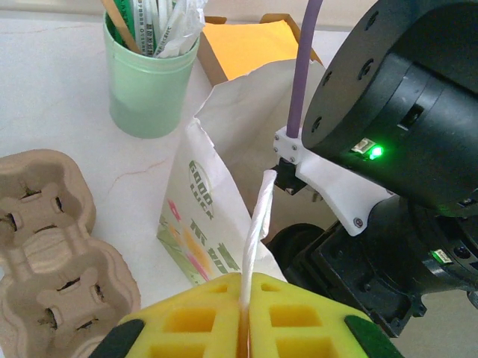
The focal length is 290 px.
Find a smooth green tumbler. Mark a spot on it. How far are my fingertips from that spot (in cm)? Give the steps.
Where the fingertips would meet: at (244, 287), depth ≈ 9.4 cm
Smooth green tumbler: at (148, 86), depth ≈ 33.7 cm
Forward = object depth − fingertip depth = 33.7 − 9.4 = 24.3 cm
Right of the fingertips ≈ -10.7 cm
Down from the fingertips ≈ -14.2 cm
Straight-line distance = √(forward² + right² + down²) = √(24.3² + (-10.7)² + (-14.2)²) = 30.1 cm
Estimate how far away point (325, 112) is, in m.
0.106
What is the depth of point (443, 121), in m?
0.078
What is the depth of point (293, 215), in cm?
34.0
